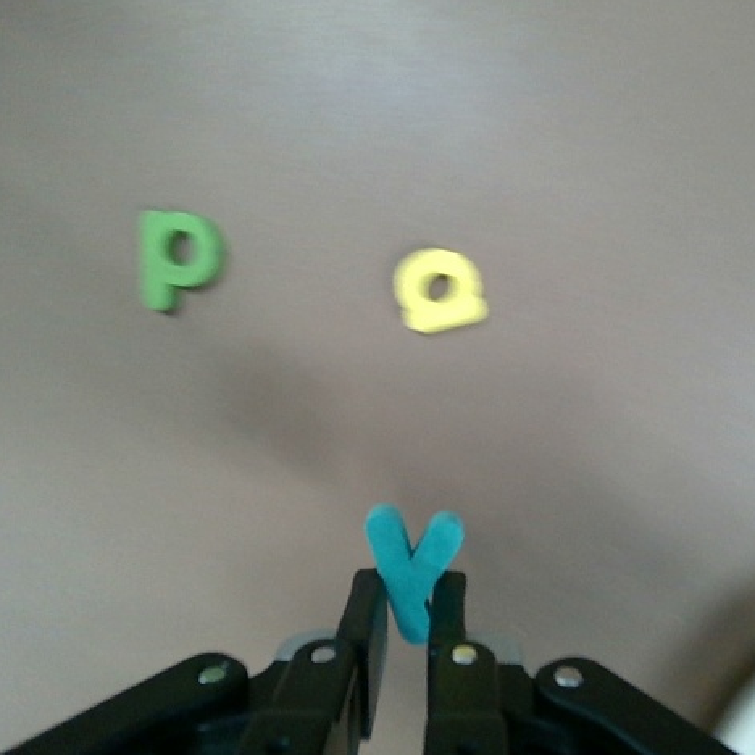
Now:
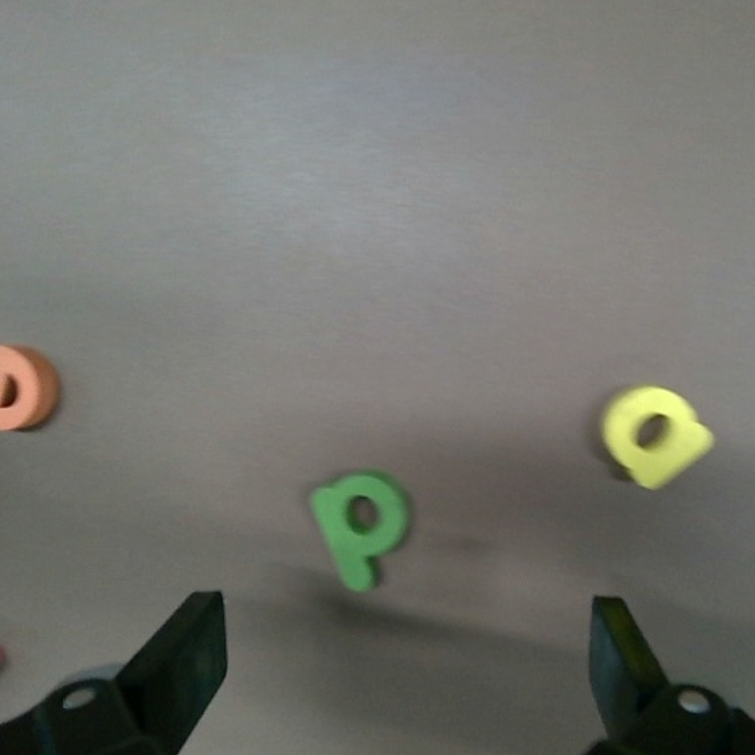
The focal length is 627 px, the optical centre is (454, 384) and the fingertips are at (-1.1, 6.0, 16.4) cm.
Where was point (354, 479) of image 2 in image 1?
[184, 216]
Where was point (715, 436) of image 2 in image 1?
[486, 311]
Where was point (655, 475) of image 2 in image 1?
[426, 322]
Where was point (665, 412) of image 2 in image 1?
[453, 276]
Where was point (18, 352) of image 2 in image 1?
out of view
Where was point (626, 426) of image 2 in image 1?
[418, 277]
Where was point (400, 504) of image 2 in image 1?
[216, 252]
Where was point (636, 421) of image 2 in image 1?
[427, 276]
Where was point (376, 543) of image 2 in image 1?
[182, 276]
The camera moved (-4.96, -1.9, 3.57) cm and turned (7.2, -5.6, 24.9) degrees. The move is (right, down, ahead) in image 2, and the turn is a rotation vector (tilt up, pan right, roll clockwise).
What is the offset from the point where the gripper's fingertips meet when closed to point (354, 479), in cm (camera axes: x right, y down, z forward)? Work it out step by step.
In image 1: (184, 216)
Lens distortion: small
With the camera's turn undone = (184, 216) rotated by (-7.2, 5.6, -24.9) degrees = (229, 409)
Parallax in x = 229 - 354 = -125 px
Pixels from centre = 229 - 454 = -225 px
Depth = (focal length × move right - pixels from centre × move ahead) / parallax = (627 × (-4.96) - (-225) × 3.57) / (-125) = (-3109.92 - (-803.25)) / (-125) = -2306.67 / (-125) = 18.5 cm
Right of the camera = (x - centre x) × depth / focal length = (354 - 454) × 18.5 / 627 = -3.0 cm
Down from the camera = (y - centre y) × depth / focal length = (479 - 384) × 18.5 / 627 = 2.8 cm
From the fingertips = (right, down, depth) - fingertips = (-3.0, 2.8, 18.5) - (-1.1, 6.0, 16.4) = (-1.9, -3.2, 2.1) cm
Would closing now pinch that exact spot? no
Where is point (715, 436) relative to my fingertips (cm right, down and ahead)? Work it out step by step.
In image 1: (486, 311)
Lens distortion: small
With the camera's turn undone = (486, 311) rotated by (-7.2, 5.6, -24.9) degrees = (529, 368)
Parallax in x = 529 - 715 = -186 px
Pixels from centre = 529 - 454 = 75 px
Depth = (focal length × move right - pixels from centre × move ahead) / parallax = (627 × (-4.96) - 75 × 3.57) / (-186) = (-3109.92 - 267.75) / (-186) = -3377.67 / (-186) = 18.2 cm
Right of the camera = (x - centre x) × depth / focal length = (715 - 454) × 18.2 / 627 = 7.6 cm
Down from the camera = (y - centre y) × depth / focal length = (436 - 384) × 18.2 / 627 = 1.5 cm
From the fingertips = (right, down, depth) - fingertips = (7.6, 1.5, 18.2) - (-1.1, 6.0, 16.4) = (8.7, -4.5, 1.8) cm
Would closing now pinch that exact spot? no
